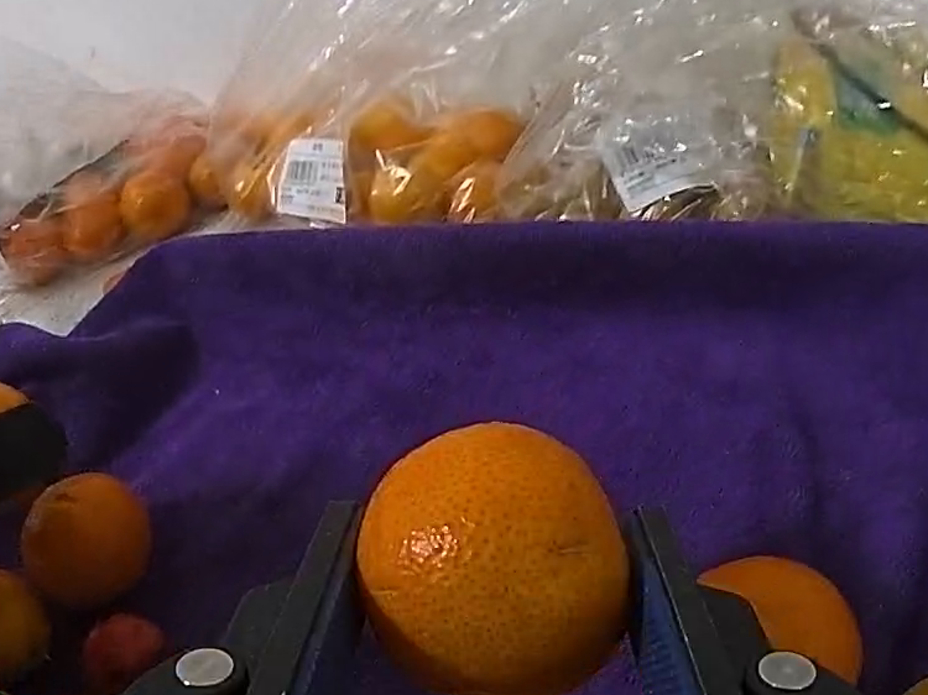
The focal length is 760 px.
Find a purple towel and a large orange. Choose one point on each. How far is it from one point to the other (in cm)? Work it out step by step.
Purple towel: pixel (890, 407), depth ≈ 19.4 cm
Large orange: pixel (491, 552), depth ≈ 9.5 cm
Difference across the image ≈ 11.1 cm
Depth difference = 19.4 - 9.5 = 9.9 cm
Total distance = sqrt(difference across the image^2 + depth difference^2) = sqrt(11.1^2 + 9.9^2) = 14.9 cm
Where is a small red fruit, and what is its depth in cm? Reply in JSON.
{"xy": [126, 642], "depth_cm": 16.1}
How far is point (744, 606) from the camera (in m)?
0.091
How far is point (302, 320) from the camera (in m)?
0.278
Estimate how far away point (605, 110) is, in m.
0.284
